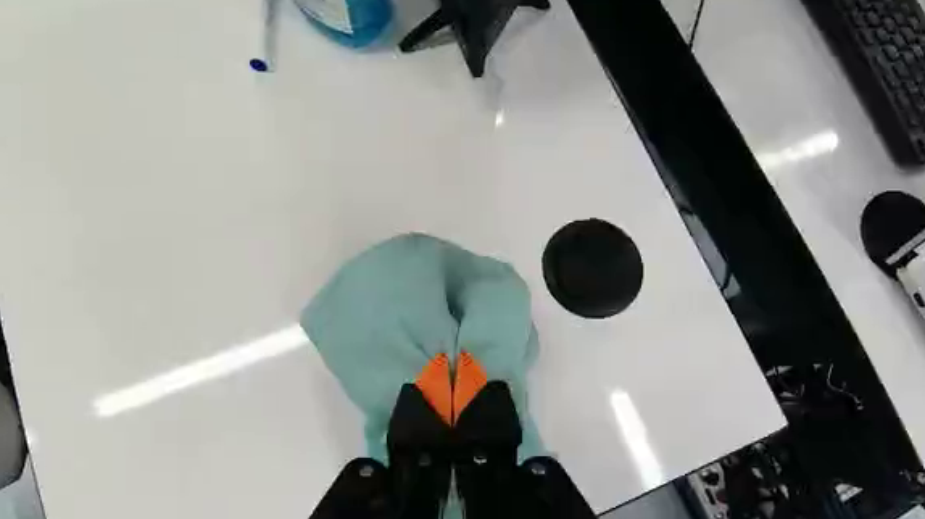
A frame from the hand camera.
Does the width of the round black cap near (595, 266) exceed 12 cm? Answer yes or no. No
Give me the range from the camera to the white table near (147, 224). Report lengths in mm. 342 mm
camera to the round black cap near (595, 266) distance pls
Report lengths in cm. 33.7 cm
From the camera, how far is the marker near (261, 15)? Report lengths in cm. 36.4 cm
